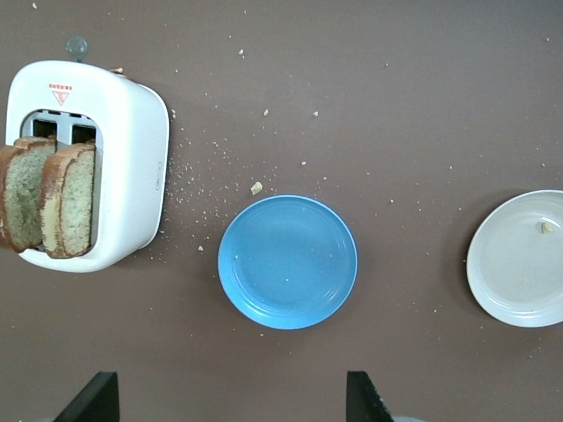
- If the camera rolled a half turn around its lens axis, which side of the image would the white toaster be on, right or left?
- Right.
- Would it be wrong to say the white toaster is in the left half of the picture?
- No.
